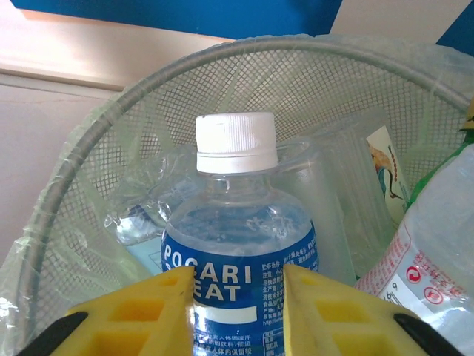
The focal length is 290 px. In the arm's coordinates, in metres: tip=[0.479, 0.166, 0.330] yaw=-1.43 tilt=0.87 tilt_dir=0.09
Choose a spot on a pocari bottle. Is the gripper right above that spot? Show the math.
Pocari bottle: pixel (235, 222)
Going straight down, the gripper lands at: (239, 282)
Offset right in the image ≈ -0.001 m
Offset up in the image ≈ 0.018 m
Image right, in the arm's axes = (cos(yaw), sin(yaw)) = (cos(-1.43), sin(-1.43)) = (0.140, -0.990)
Image up, in the arm's axes = (-sin(yaw), cos(yaw)) = (0.990, 0.140)
Move = offset right × image right + offset up × image up = -0.001 × (0.140, -0.990) + 0.018 × (0.990, 0.140) = (0.018, 0.004) m
Target = tip + move = (0.479, 0.166) + (0.018, 0.004) = (0.497, 0.170) m
Distance to move = √(0.018² + 0.004²) = 0.018 m
Lined up (within 0.02 m)? 0.018 < 0.02, so yes
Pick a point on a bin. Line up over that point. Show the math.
Bin: pixel (89, 126)
Going straight down, the gripper lands at: (239, 282)
Offset right in the image ≈ -0.077 m
Offset up in the image ≈ 0.078 m
Image right, in the arm's axes = (cos(yaw), sin(yaw)) = (cos(-1.43), sin(-1.43)) = (0.140, -0.990)
Image up, in the arm's axes = (-sin(yaw), cos(yaw)) = (0.990, 0.140)
Move = offset right × image right + offset up × image up = -0.077 × (0.140, -0.990) + 0.078 × (0.990, 0.140) = (0.066, 0.087) m
Target = tip + move = (0.479, 0.166) + (0.066, 0.087) = (0.545, 0.253) m
Distance to move = √(0.066² + 0.087²) = 0.109 m
Lined up before moving (within 0.02 m)? 0.109 ≥ 0.02, so no
